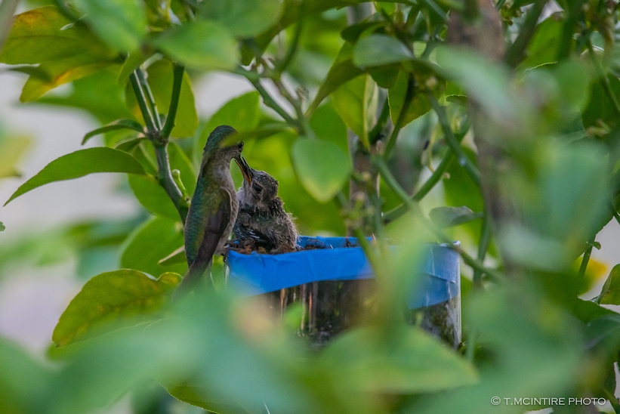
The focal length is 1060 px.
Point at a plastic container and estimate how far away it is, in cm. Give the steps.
Position in the image: (349, 285)
Edge pixels: (229, 272), (460, 297)
Size in pixels = √((460 - 229)² + (297 - 272)²) = 232 px
Actual size ≈ 12.1 cm
Depth = focal length · actual size / size in pixels = 1060 · 12.1 / 232 = 55.3 cm
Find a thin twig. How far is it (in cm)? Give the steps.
Position in the image: (427, 222)
Edge pixels: (372, 160), (502, 279)
Size in pixels = √((502 - 372)² + (279 - 160)²) = 176 px
Actual size ≈ 7.7 cm
Depth = focal length · actual size / size in pixels = 1060 · 7.7 / 176 = 46.4 cm
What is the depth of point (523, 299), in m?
0.365
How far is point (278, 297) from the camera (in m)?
0.549
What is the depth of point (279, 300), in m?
0.549
